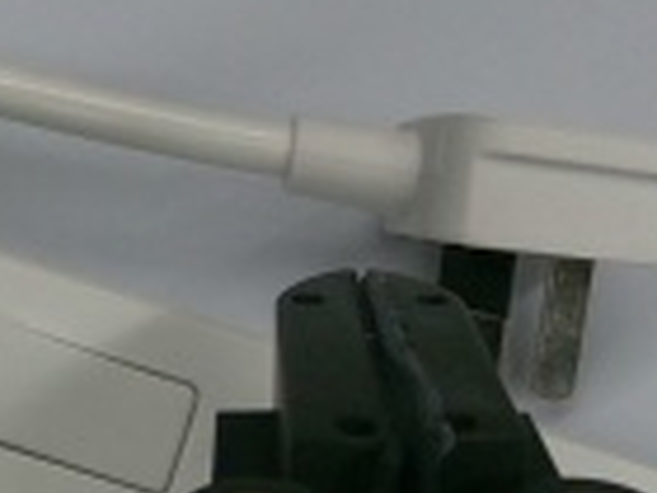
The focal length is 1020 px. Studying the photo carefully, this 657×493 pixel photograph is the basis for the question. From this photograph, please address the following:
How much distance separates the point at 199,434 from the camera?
11.8cm

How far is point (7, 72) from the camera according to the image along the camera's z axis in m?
0.13

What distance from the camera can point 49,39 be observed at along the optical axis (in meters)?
0.17

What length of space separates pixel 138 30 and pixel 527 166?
7.4 centimetres

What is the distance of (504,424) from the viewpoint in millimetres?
80

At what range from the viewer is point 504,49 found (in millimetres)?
181

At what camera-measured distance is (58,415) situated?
4.57 inches

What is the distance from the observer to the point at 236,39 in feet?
0.56

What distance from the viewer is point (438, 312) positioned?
98 mm

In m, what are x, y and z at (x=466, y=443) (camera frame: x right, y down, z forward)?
(0.011, 0.015, 0.077)

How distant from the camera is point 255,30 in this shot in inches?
6.84

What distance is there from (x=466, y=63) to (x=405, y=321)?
0.304 feet

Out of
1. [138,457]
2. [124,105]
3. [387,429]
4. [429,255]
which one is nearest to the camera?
[387,429]

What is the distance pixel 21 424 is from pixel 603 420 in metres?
0.09

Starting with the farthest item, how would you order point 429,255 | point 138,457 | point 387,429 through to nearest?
1. point 429,255
2. point 138,457
3. point 387,429

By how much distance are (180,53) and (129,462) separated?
7.8 centimetres

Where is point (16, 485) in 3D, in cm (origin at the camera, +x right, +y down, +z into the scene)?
(-3.5, 2.7, 11.2)

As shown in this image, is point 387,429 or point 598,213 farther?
point 598,213

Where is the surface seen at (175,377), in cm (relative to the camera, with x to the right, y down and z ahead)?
(-1.8, 1.6, 12.1)

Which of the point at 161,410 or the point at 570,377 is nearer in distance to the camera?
the point at 161,410

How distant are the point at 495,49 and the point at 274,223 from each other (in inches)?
2.06
